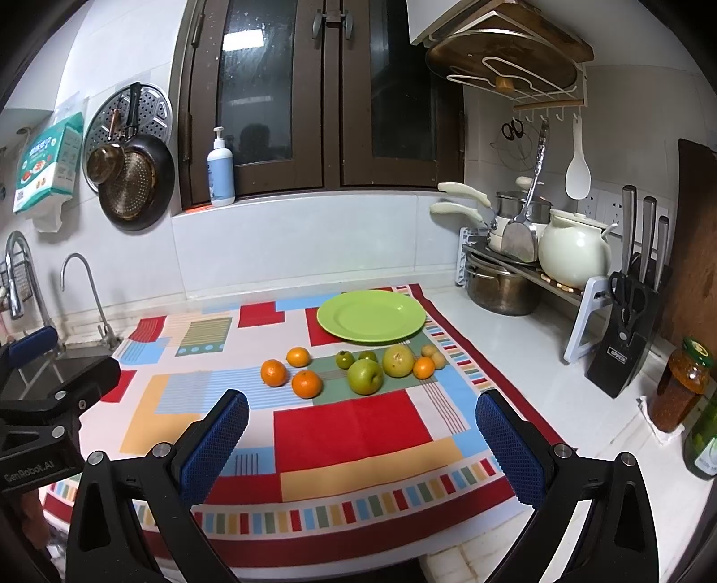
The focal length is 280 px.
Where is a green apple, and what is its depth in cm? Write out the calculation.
Pixel: (364, 377)
Edge pixels: (365, 358), (365, 395)
Span in pixels = 395 - 358 = 37 px
Actual span ~ 5.1 cm
Distance from the camera = focal length * actual span / span in pixels = 280 * 5.1 / 37 = 38.6 cm
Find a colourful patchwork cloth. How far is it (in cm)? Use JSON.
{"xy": [339, 474], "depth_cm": 26.1}
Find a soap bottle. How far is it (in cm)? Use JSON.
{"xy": [220, 160], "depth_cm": 48.0}
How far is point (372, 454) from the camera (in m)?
0.286
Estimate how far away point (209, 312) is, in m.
0.598
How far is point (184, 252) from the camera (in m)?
0.542
